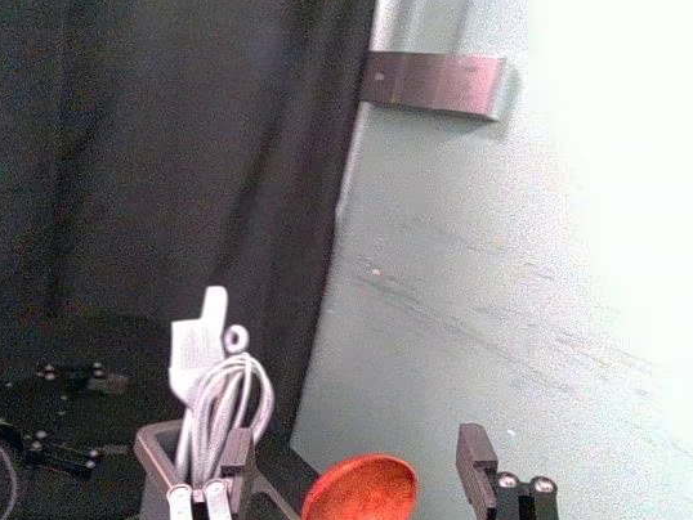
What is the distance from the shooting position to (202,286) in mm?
953

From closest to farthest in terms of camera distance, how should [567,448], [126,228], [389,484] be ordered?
[389,484], [567,448], [126,228]

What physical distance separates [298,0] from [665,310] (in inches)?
28.57

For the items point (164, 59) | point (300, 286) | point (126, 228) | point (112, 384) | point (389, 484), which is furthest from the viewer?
point (300, 286)

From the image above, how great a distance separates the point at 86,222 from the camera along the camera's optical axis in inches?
31.42

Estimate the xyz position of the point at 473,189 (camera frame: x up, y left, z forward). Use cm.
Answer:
(11.2, -20.1, 81.5)

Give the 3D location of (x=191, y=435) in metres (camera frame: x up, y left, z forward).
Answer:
(-0.119, 0.105, 0.339)

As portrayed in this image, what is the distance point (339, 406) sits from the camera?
1009 mm

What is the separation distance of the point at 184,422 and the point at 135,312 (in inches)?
24.78

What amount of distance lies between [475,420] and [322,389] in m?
0.345

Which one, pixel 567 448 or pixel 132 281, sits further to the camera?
pixel 132 281

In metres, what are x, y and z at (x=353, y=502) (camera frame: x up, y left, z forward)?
(-0.121, -0.003, 0.254)

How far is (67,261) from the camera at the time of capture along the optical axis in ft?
2.630

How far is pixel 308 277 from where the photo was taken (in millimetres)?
1003

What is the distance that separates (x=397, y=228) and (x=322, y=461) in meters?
0.507

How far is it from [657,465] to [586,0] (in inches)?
24.11

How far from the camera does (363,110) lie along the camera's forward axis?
0.963 metres

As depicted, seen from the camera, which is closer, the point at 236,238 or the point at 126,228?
the point at 126,228

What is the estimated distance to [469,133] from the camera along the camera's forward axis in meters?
0.820

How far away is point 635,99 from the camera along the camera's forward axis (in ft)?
2.163

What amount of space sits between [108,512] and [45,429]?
128mm

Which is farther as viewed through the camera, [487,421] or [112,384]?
[487,421]

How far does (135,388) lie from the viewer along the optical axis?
0.699 m
